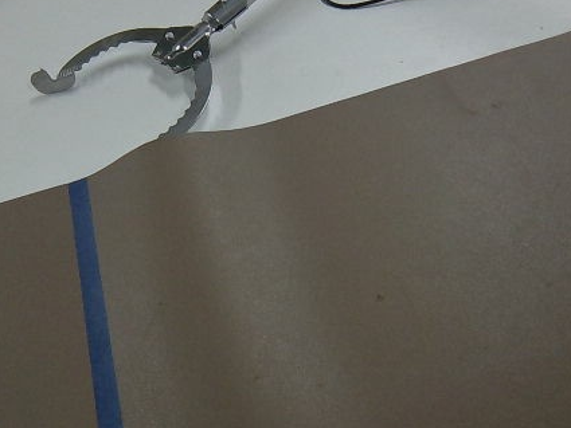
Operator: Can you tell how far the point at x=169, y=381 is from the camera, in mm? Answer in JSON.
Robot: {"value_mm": 257}
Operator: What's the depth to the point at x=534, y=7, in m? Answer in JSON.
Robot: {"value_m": 0.515}
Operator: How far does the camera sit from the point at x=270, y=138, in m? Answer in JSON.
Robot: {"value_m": 0.326}
